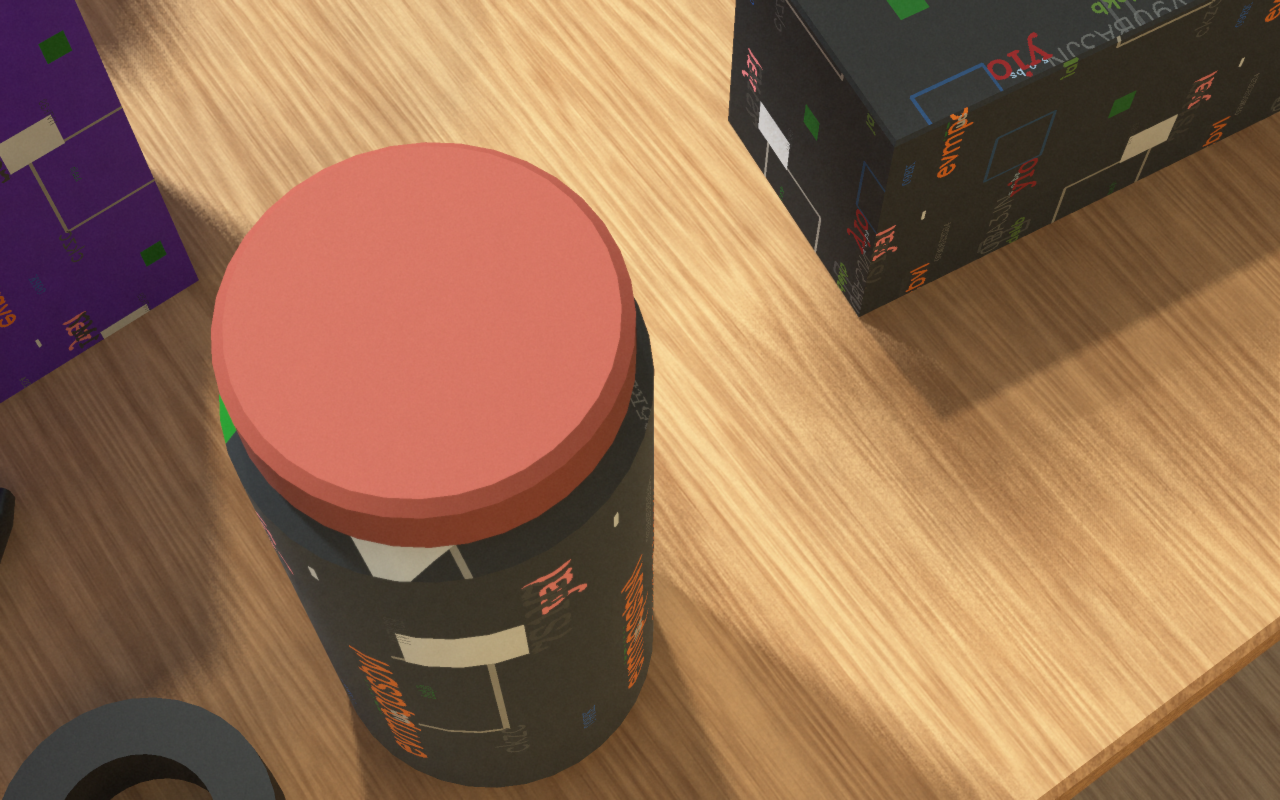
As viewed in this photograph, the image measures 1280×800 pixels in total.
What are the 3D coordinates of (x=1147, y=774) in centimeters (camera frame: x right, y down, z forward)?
(34.0, 25.1, 126.8)

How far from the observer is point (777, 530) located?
407 millimetres

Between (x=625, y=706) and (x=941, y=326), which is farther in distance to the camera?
(x=941, y=326)

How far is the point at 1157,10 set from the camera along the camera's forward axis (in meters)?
0.378

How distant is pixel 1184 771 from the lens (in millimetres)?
1269

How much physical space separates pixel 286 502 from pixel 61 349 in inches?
6.64

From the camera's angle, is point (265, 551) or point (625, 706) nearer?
point (625, 706)

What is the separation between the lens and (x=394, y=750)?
37.5 centimetres

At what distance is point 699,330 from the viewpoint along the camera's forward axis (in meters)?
0.428

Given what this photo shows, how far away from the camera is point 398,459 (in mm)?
256

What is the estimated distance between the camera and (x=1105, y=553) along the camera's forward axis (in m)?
0.404

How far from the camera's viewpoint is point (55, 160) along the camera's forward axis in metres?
0.370

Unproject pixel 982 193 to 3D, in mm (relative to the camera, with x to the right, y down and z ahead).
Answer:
(73, -44, 405)

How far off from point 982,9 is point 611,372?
6.14 inches

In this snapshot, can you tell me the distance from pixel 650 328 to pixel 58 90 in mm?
140

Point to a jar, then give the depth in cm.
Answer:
(451, 450), 25.7 cm

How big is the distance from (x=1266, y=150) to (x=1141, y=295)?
0.170ft

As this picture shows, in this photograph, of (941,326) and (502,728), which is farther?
(941,326)
